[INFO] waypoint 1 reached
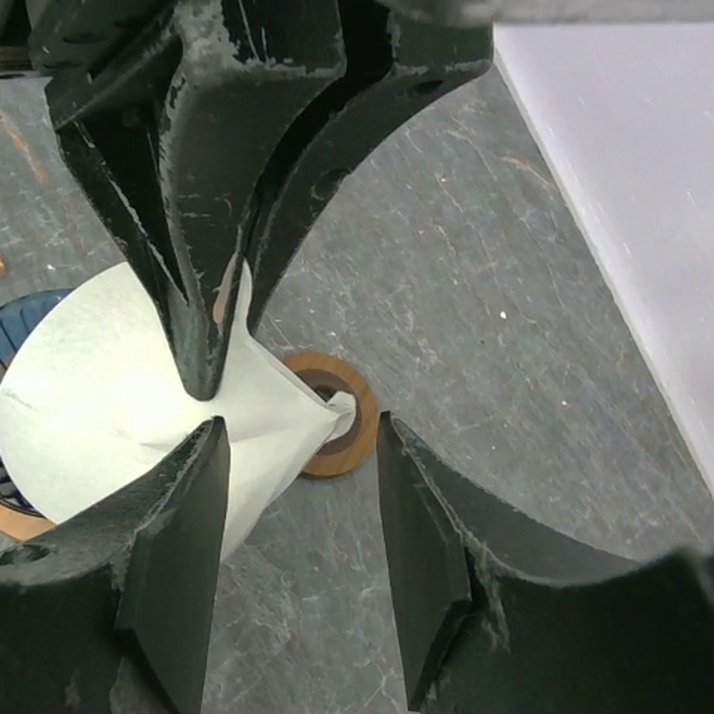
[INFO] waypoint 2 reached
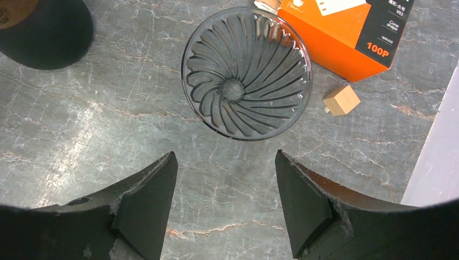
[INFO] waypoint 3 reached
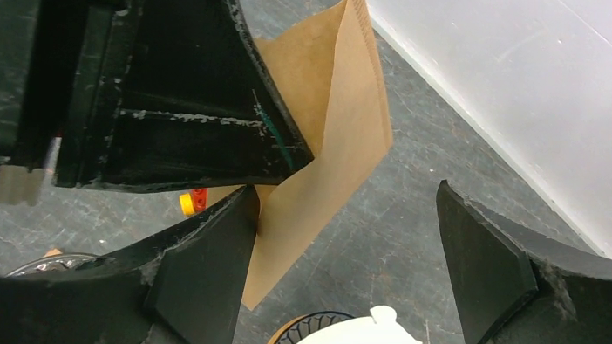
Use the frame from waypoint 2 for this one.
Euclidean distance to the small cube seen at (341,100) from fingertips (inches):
7.2
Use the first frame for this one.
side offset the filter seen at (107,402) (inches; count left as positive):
2.3
